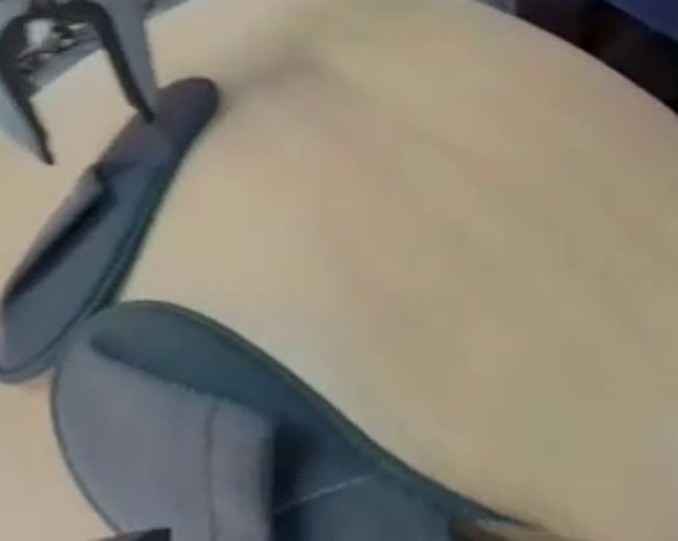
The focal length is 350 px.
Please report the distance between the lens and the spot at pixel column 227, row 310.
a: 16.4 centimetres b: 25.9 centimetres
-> a
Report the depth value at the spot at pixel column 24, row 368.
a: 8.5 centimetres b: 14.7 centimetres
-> b
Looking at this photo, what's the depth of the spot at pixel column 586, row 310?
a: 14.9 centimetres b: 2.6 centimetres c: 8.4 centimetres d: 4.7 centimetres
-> a
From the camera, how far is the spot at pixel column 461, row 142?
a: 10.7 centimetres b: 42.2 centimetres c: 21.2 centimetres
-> c
